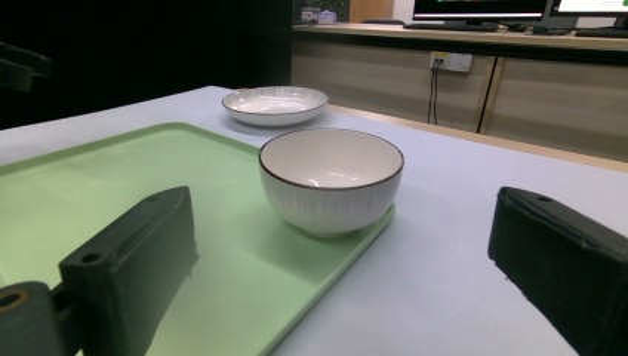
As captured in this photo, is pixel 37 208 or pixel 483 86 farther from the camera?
pixel 483 86

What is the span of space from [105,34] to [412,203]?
0.862 meters

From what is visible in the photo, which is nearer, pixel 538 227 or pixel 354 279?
pixel 538 227

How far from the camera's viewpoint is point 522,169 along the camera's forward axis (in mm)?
378

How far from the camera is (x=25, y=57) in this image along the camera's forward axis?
36.9 centimetres

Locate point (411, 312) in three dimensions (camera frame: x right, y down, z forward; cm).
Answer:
(6.3, 8.6, 20.6)

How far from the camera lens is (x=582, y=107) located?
1225 millimetres

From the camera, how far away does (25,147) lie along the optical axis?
0.432 metres

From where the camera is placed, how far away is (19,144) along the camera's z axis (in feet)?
1.450

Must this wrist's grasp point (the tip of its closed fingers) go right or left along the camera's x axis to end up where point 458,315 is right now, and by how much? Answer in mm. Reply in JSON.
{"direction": "right", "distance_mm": 83}

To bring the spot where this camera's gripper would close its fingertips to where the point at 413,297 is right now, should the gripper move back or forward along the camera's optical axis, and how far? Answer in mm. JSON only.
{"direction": "forward", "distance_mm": 104}

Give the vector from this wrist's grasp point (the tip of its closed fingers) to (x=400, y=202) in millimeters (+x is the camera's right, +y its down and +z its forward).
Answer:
(77, 18, 204)

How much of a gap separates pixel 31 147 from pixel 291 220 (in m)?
0.416

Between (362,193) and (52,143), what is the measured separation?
46.2 centimetres

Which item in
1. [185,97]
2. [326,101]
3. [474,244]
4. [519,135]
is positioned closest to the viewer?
[474,244]

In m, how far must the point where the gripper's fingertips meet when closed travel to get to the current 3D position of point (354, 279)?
0.136

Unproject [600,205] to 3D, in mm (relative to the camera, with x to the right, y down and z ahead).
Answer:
(281, 27, 313)

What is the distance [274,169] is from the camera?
283 mm

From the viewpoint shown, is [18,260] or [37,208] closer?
[18,260]

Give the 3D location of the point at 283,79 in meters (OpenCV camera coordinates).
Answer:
(-0.131, -0.433, 1.420)

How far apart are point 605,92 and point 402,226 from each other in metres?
1.379

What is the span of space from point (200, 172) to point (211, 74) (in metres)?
0.818

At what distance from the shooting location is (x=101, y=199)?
0.315m

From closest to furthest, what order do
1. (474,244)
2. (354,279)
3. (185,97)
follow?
1. (354,279)
2. (474,244)
3. (185,97)

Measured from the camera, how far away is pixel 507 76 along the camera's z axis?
52.52 inches

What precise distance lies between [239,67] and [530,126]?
1217 mm

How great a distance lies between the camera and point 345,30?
164.6cm
